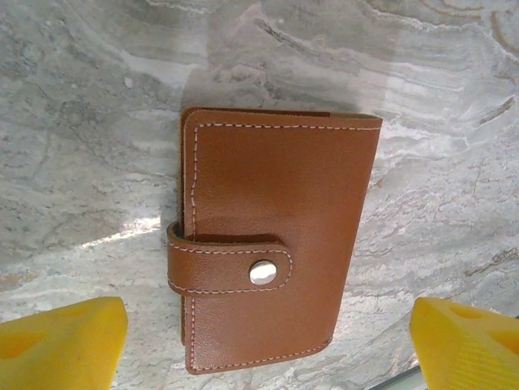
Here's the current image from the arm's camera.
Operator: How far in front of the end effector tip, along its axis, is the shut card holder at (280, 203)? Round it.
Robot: 3 cm
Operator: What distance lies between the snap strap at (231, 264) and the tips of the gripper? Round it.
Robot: 2 cm
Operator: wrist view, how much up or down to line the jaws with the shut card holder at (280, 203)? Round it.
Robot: 2 cm up
